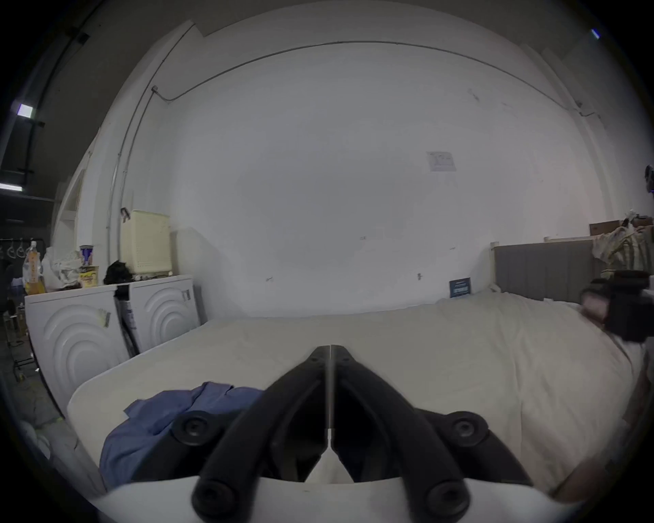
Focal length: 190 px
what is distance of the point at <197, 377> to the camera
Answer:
47.2 centimetres.
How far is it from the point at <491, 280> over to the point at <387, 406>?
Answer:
154.9 centimetres.
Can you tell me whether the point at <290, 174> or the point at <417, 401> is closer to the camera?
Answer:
The point at <417, 401>.
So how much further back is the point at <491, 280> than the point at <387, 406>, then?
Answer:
102.2 centimetres.
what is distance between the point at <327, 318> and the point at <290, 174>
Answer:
98.4 centimetres.
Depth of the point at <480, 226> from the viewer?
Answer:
110.7 centimetres.
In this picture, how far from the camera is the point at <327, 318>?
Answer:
107.9 centimetres.
